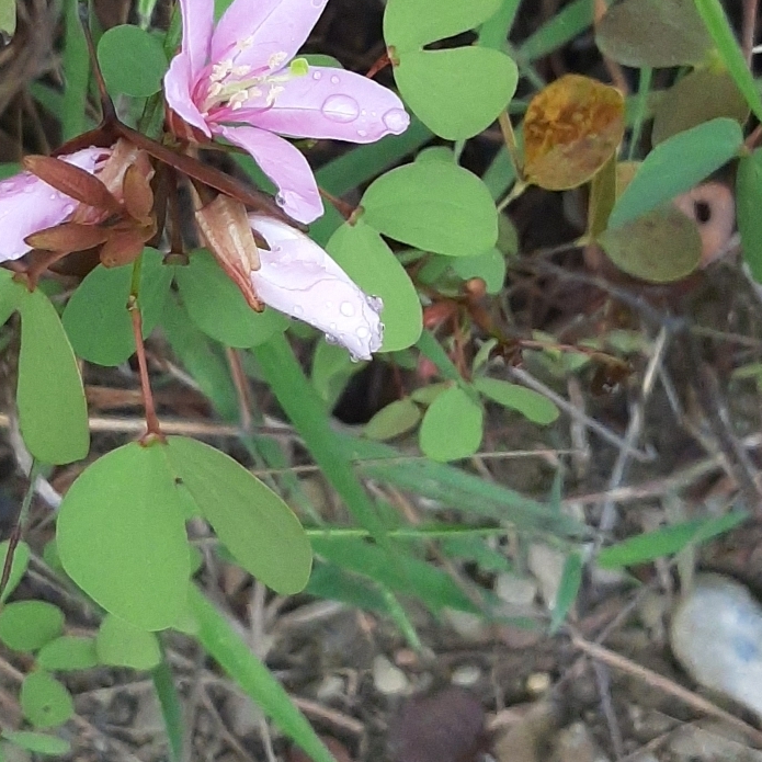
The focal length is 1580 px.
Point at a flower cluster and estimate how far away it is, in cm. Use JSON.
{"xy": [206, 110], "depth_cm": 31.7}
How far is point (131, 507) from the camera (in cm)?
30.0
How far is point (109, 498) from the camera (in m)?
0.298
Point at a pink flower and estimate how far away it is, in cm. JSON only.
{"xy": [266, 69], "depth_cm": 31.5}
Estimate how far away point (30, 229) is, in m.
0.301
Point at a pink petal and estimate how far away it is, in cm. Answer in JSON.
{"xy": [329, 107], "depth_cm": 31.6}
